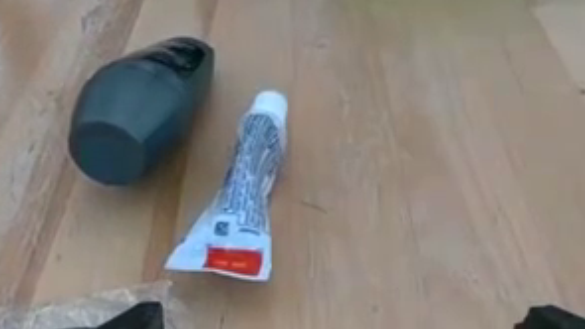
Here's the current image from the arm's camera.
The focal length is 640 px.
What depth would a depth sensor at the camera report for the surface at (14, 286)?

0.226 metres

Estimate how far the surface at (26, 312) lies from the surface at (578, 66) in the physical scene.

0.282 metres

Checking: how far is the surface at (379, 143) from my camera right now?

0.287 metres

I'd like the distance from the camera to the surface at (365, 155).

0.281 metres

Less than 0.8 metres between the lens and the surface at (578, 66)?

yes

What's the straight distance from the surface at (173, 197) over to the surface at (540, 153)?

0.157 metres

